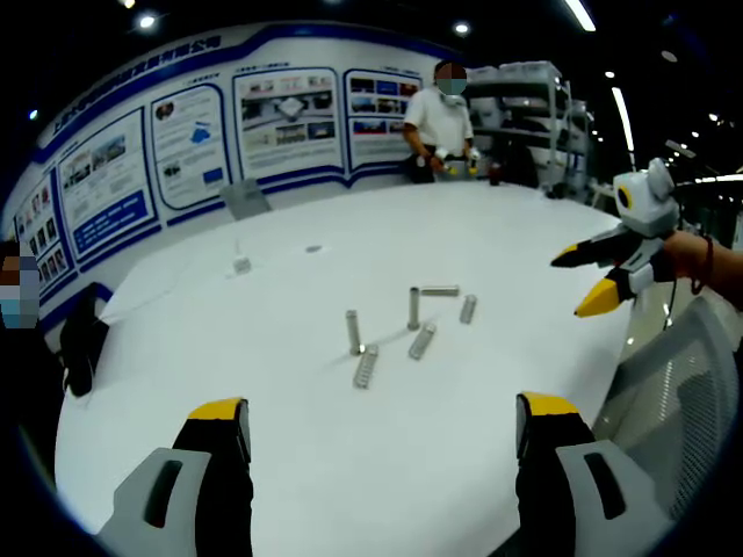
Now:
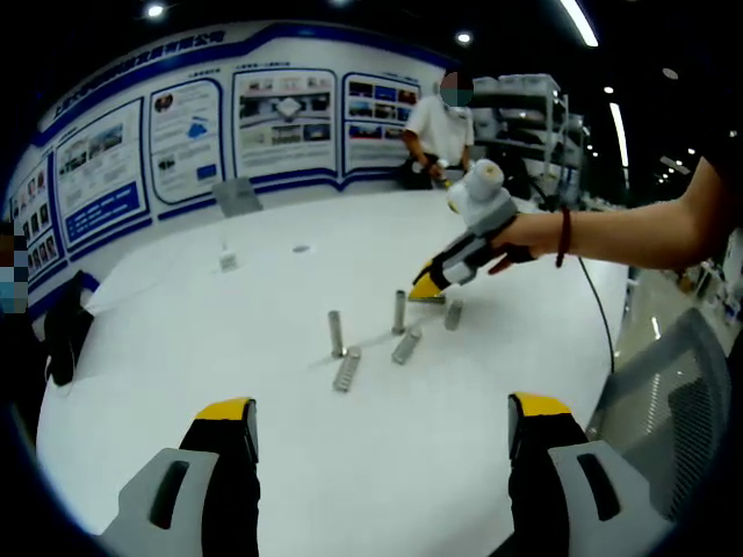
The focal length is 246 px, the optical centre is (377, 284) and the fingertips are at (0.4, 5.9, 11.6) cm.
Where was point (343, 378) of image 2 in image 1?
[361, 375]
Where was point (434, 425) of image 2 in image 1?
[450, 419]
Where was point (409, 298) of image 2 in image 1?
[422, 293]
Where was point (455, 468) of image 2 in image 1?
[468, 462]
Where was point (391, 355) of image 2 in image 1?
[408, 351]
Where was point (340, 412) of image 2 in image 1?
[358, 409]
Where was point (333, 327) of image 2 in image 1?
[351, 326]
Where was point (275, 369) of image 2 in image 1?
[293, 369]
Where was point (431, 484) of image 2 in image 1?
[446, 478]
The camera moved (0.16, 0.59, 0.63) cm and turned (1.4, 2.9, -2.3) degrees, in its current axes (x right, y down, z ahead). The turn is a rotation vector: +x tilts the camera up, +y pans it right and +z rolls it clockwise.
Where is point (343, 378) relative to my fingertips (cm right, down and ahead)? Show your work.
In image 1: (361, 375)
Lens distortion: small
With the camera's turn undone = (361, 375) rotated by (-1.4, -2.9, 2.3) degrees = (344, 381)
Disparity in y = 381 - 378 = 3 px, too small to triangulate
Depth by eye: about 23.6 cm
Right of the camera: about -3.5 cm
Down from the camera: about 9.6 cm
From the fingertips = (right, down, depth) - fingertips = (-3.5, 9.6, 23.6) - (0.4, 5.9, 11.6) = (-3.9, 3.7, 12.0) cm
Would the fingertips close on that exact spot? no
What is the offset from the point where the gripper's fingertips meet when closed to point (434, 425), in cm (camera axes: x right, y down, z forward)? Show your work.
In image 1: (450, 419)
Lens distortion: too large to triangulate
Depth by eye: about 19.3 cm
Right of the camera: about 5.2 cm
Down from the camera: about 12.8 cm
From the fingertips = (right, down, depth) - fingertips = (5.2, 12.8, 19.3) - (0.4, 5.9, 11.6) = (4.8, 6.9, 7.7) cm
Would the fingertips close on that exact spot? no
